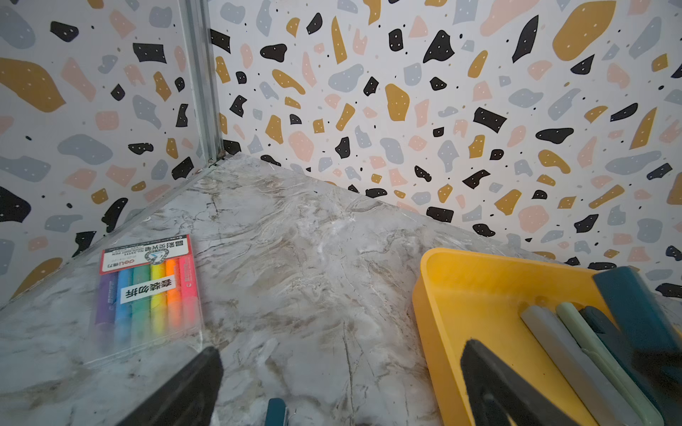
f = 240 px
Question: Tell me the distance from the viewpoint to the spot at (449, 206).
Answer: about 498 mm

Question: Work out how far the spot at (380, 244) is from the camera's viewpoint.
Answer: about 411 mm

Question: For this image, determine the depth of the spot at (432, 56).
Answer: about 367 mm

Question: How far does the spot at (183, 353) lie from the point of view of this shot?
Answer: about 241 mm

